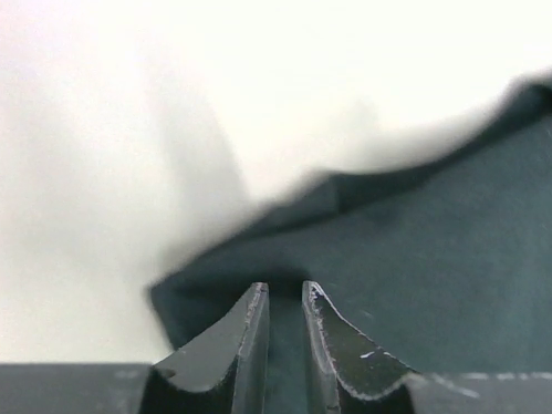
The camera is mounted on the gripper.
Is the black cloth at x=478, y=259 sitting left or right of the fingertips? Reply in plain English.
Right!
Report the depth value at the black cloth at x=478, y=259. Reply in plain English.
The camera is 17.2 cm from the black cloth at x=478, y=259.
